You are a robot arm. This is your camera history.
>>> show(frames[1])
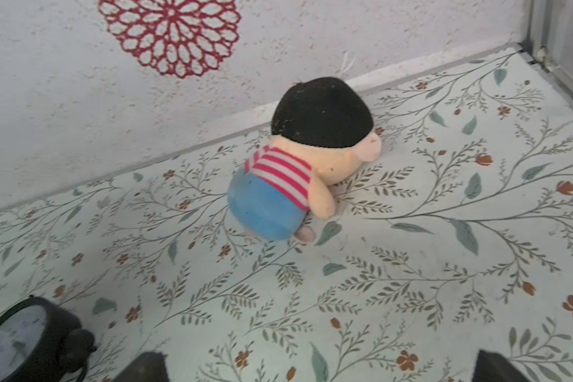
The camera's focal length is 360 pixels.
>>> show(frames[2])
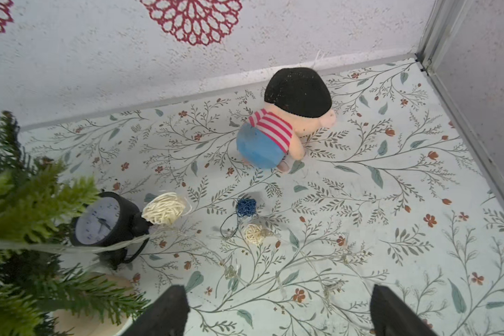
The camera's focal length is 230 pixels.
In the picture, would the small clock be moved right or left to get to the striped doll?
right
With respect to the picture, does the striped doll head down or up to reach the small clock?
down
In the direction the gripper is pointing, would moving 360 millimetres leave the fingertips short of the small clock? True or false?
false
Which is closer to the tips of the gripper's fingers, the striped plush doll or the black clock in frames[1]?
the striped plush doll
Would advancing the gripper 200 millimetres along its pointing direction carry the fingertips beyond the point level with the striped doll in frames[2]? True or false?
false
